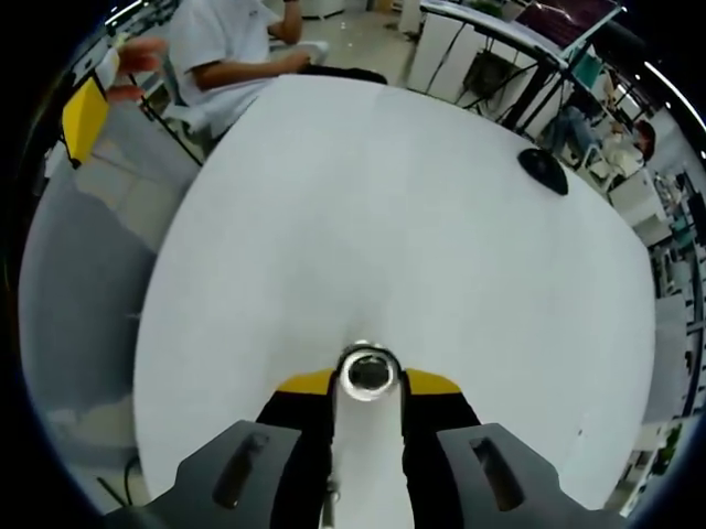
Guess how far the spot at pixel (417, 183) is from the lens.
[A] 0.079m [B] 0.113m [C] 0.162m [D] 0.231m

[D] 0.231m

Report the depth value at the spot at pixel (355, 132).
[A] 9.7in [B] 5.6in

[A] 9.7in

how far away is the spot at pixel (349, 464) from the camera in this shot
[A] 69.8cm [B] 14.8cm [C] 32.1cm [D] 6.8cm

[B] 14.8cm

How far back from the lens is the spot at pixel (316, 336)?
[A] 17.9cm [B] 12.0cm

[A] 17.9cm

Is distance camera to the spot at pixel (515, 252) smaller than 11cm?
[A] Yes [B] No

[B] No

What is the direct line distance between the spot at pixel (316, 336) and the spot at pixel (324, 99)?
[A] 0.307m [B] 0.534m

[A] 0.307m

